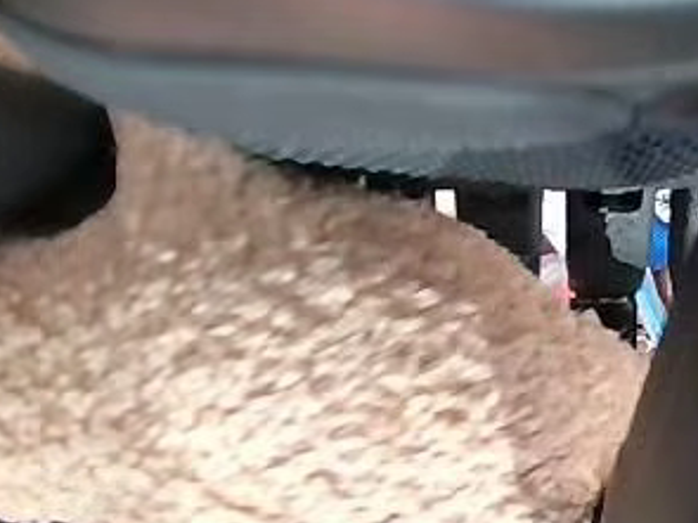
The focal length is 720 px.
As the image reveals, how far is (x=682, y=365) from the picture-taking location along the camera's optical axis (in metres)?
0.069

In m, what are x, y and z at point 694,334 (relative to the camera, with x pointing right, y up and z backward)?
(0.034, -0.007, -0.068)

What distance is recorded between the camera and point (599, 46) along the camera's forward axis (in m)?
0.058

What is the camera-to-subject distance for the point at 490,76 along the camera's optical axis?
0.062 m

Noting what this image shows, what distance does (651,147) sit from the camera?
0.072 metres

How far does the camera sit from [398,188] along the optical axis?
8.6 cm

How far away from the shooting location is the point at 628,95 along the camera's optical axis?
0.204 ft

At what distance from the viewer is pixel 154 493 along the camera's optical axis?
0.282 ft

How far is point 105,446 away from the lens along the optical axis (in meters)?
0.088

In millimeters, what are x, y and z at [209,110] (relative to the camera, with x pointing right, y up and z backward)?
(-12, 13, -75)

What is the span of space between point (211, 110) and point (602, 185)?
41mm

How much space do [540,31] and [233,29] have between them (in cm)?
2.4
